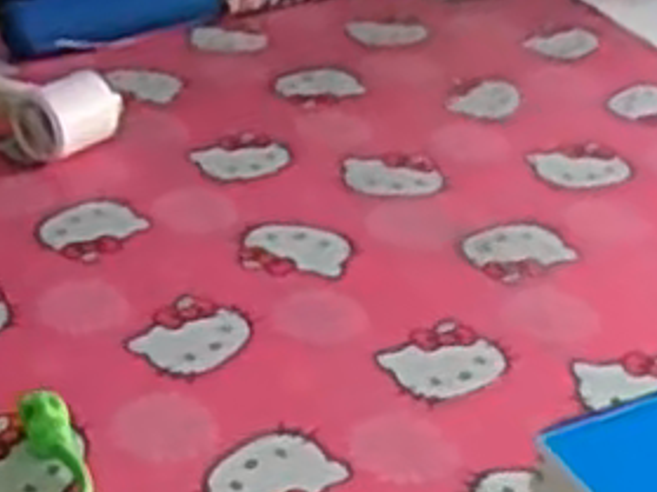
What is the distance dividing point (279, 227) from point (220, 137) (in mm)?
170

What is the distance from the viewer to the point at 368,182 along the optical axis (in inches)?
46.09

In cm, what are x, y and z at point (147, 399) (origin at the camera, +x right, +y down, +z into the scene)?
(-11.1, 9.4, 93.4)

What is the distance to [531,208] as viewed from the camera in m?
1.143

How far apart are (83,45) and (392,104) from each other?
0.292 m

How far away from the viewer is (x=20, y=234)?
1.102 m

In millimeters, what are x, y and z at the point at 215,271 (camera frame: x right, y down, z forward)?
(-78, 18, 1050)

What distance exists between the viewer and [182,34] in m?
1.368

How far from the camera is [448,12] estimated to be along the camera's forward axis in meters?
1.489

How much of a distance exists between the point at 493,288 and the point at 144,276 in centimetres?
24.3

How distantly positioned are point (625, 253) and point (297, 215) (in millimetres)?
243

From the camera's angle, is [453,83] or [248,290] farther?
[453,83]

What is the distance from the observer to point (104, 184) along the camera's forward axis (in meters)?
1.151

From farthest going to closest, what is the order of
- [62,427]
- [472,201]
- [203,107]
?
[203,107] → [472,201] → [62,427]

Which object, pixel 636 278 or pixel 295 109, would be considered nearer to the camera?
pixel 636 278

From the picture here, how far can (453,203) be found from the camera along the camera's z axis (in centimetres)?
115.1

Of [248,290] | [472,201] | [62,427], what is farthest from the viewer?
[472,201]

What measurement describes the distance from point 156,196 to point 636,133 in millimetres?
413

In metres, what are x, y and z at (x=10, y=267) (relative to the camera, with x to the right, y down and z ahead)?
(-0.223, 0.015, 1.065)

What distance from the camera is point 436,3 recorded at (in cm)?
149.9

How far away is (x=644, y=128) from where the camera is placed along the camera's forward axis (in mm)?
1278

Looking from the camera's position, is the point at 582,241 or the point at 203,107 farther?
the point at 203,107

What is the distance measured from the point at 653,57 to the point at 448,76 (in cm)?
20.4
